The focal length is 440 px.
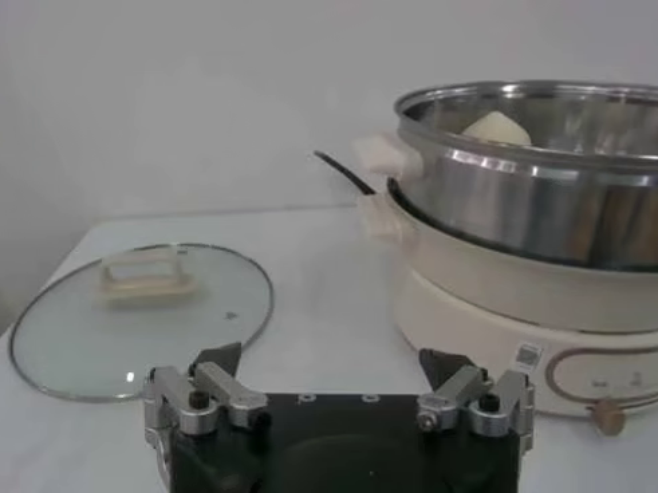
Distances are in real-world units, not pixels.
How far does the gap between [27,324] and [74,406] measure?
15.1 cm

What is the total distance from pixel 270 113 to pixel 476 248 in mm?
425

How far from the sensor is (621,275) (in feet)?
0.936

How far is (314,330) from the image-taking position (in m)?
0.458

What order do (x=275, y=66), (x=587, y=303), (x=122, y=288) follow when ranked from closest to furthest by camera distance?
1. (x=587, y=303)
2. (x=122, y=288)
3. (x=275, y=66)

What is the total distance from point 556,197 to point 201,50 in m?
0.504

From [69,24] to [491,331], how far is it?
2.051 ft

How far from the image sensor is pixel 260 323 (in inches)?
18.04

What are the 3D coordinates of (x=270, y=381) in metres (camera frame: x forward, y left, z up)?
(0.394, 0.053, -0.121)

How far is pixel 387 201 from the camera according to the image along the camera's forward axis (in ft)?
1.310

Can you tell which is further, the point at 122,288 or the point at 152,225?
the point at 152,225

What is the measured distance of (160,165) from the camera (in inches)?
26.02

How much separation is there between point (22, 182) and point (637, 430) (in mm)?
806

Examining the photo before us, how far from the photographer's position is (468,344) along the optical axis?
14.18 inches

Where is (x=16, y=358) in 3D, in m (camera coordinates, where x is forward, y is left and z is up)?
(0.409, 0.303, -0.109)

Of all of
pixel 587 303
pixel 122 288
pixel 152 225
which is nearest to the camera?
pixel 587 303

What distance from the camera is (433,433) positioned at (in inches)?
5.83

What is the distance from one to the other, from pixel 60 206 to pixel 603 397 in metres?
0.733

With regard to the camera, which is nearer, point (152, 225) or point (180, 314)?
point (180, 314)

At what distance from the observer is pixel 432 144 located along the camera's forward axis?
1.057ft

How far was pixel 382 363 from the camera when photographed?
0.416 metres

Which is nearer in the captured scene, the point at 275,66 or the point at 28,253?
the point at 275,66

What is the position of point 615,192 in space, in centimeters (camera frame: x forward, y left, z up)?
(26.8, -17.0, 3.2)
